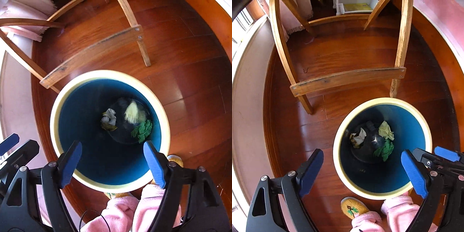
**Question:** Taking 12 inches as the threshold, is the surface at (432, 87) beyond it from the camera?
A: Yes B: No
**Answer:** A

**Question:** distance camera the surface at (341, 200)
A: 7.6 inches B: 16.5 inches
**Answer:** B

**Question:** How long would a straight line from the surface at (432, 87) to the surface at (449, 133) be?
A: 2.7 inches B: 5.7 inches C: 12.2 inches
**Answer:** C

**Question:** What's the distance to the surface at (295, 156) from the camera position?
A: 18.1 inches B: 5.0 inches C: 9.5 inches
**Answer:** A

